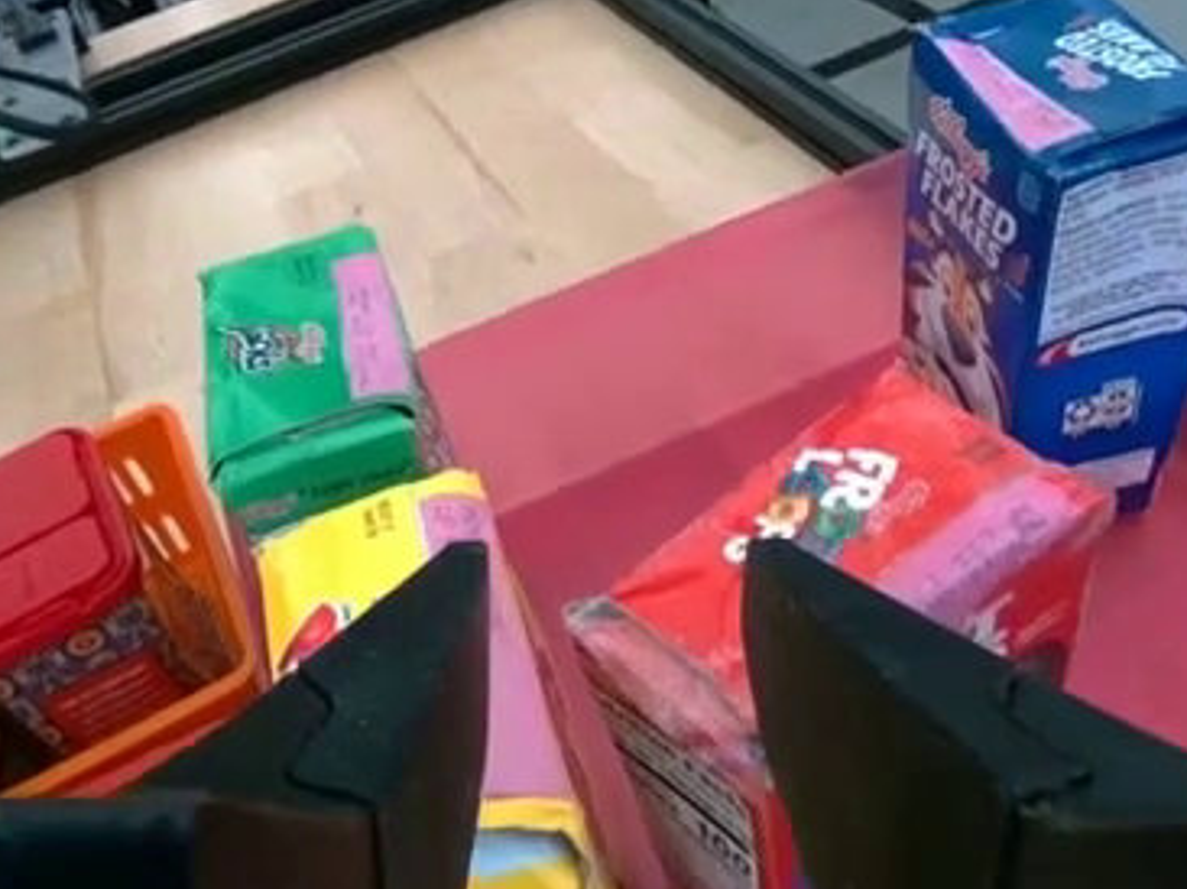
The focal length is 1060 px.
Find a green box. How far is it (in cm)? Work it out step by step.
Position in the image: (322, 433)
Edge pixels: (204, 413), (411, 346)
Span in the image = sqrt((411 - 204)^2 + (413 - 346)^2) = 218 px
True span: about 4.3 cm
Distance = focal length * true span / span in the image = 1060 * 4.3 / 218 = 20.9 cm
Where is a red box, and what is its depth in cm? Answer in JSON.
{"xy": [906, 491], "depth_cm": 15.5}
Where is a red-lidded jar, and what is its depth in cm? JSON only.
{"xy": [40, 608], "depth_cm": 23.3}
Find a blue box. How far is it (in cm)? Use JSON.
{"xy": [1078, 137], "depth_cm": 20.7}
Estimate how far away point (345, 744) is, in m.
0.064
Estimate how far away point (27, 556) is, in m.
0.243
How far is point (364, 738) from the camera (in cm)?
6.5
